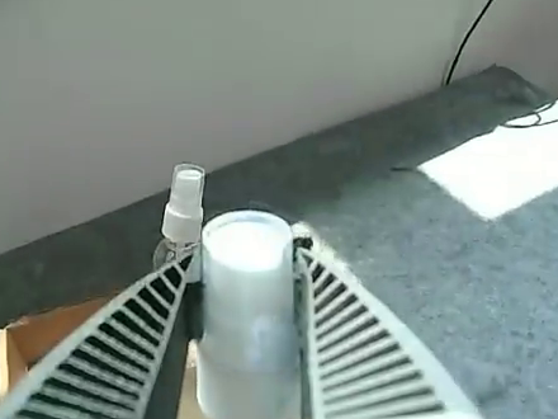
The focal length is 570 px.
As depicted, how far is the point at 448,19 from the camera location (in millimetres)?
641

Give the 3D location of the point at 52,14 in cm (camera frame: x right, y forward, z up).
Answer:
(-15.7, 38.1, 13.5)

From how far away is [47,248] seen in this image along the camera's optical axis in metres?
0.47

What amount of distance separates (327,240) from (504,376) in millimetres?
163

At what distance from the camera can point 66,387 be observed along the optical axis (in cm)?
9.0

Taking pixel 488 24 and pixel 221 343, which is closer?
pixel 221 343

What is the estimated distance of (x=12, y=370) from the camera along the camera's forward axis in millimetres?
344

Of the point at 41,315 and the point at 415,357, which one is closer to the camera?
the point at 415,357

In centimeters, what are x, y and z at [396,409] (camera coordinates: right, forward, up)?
(1.7, 8.8, -2.9)

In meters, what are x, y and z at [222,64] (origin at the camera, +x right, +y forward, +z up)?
(-0.049, 0.493, 0.127)

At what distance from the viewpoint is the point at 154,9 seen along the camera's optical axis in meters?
0.42

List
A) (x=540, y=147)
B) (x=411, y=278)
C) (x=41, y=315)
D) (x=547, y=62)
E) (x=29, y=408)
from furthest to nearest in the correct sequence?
(x=547, y=62) > (x=540, y=147) > (x=411, y=278) > (x=41, y=315) > (x=29, y=408)

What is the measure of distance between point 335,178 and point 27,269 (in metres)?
0.29

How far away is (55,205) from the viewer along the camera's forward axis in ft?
1.54

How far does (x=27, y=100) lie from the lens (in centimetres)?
40.7

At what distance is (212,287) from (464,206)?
0.44 m

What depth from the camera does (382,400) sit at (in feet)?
0.30

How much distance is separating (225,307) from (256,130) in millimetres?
445

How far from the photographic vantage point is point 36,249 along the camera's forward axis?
1.536 feet

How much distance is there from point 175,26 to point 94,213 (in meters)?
0.18

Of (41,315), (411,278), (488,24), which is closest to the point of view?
(41,315)

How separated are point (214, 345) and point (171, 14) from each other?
362 millimetres

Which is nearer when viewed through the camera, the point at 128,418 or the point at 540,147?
the point at 128,418
